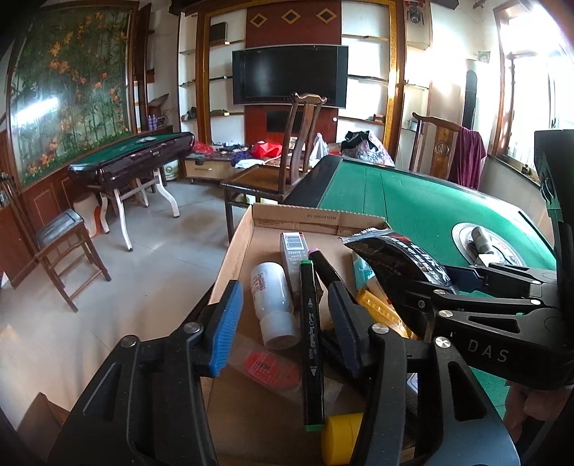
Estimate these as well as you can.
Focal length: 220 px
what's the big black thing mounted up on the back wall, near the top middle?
a flat-screen tv

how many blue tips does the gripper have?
there are two.

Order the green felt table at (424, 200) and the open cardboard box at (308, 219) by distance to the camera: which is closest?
The open cardboard box is closer to the camera.

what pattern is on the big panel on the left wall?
leafy plants with orange flowers

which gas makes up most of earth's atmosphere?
nitrogen

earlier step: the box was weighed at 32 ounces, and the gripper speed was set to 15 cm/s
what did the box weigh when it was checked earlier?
32 ounces

